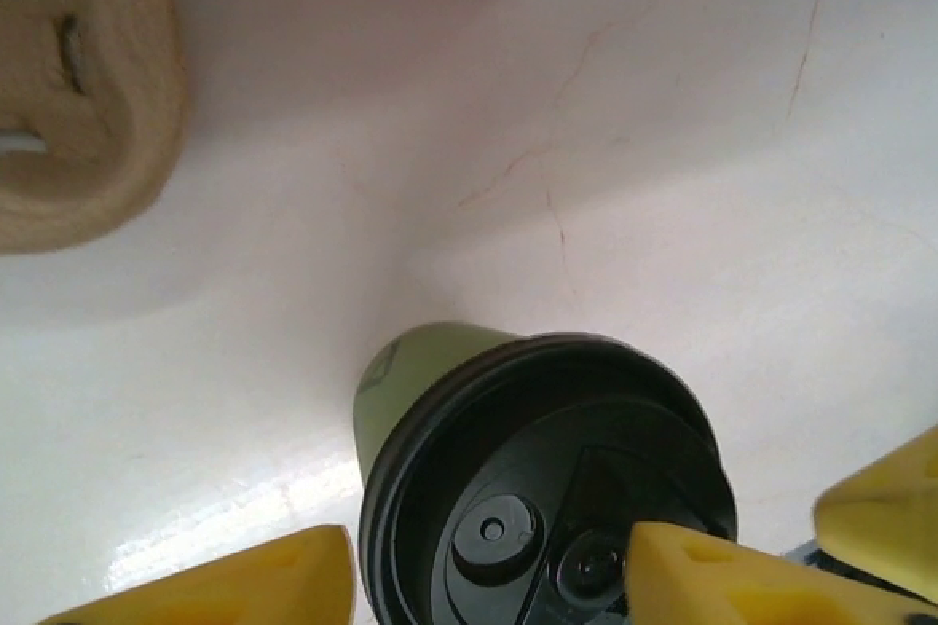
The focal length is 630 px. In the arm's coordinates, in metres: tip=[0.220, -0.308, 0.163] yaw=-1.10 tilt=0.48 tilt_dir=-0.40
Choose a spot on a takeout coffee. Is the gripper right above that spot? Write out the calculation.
Takeout coffee: at (544, 517)
Where the gripper would land: (430, 480)
Gap right in the image ≈ 0.022 m
Gap up in the image ≈ -0.010 m
Image right, in the arm's axes = (cos(yaw), sin(yaw)) = (cos(-1.10), sin(-1.10)) = (0.454, -0.891)
Image up, in the arm's axes = (-sin(yaw), cos(yaw)) = (0.891, 0.454)
Move = gap right × image right + gap up × image up = 0.022 × (0.454, -0.891) + (-0.010) × (0.891, 0.454) = (0.001, -0.024) m
Goal = tip + move = (0.220, -0.308) + (0.001, -0.024) = (0.221, -0.332) m
Distance to move = √(0.001² + (-0.024)²) = 0.024 m
Lined up (within 0.02 m)? 0.024 ≥ 0.02, so no
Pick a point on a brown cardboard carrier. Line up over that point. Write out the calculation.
Brown cardboard carrier: at (64, 102)
Where the gripper would land: (430, 480)
Gap right in the image ≈ -0.077 m
Gap up in the image ≈ 0.087 m
Image right, in the arm's axes = (cos(yaw), sin(yaw)) = (cos(-1.10), sin(-1.10)) = (0.454, -0.891)
Image up, in the arm's axes = (-sin(yaw), cos(yaw)) = (0.891, 0.454)
Move = gap right × image right + gap up × image up = -0.077 × (0.454, -0.891) + 0.087 × (0.891, 0.454) = (0.043, 0.108) m
Goal = tip + move = (0.220, -0.308) + (0.043, 0.108) = (0.263, -0.200) m
Distance to move = √(0.043² + 0.108²) = 0.116 m
Lined up to begin with (within 0.02 m)? 0.116 ≥ 0.02, so no
